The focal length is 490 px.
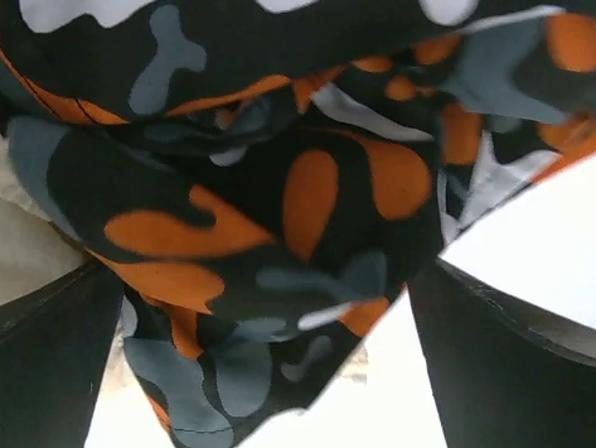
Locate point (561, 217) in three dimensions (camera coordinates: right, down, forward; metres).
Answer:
(0.114, -0.003, 0.220)

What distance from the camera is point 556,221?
0.221 meters

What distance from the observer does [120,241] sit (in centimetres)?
9.8

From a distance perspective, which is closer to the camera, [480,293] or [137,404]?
[480,293]

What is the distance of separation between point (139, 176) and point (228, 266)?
2.6 centimetres

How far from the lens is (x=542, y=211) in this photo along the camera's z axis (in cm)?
21.9

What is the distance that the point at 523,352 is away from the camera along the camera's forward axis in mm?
85

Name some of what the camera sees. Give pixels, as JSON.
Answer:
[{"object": "patterned cloth", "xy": [240, 192]}]

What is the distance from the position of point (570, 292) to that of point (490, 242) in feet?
0.158

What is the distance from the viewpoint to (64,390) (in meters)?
0.108

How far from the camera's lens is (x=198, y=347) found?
0.403 feet

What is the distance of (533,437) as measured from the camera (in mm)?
82

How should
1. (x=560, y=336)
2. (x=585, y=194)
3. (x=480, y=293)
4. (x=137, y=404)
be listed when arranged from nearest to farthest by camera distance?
(x=560, y=336)
(x=480, y=293)
(x=585, y=194)
(x=137, y=404)

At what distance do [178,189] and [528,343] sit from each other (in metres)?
0.070

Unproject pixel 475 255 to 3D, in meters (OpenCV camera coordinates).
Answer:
(0.082, 0.014, 0.234)

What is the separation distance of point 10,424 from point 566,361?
92 mm

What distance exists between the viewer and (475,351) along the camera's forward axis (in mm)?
104

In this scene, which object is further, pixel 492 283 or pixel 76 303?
pixel 492 283
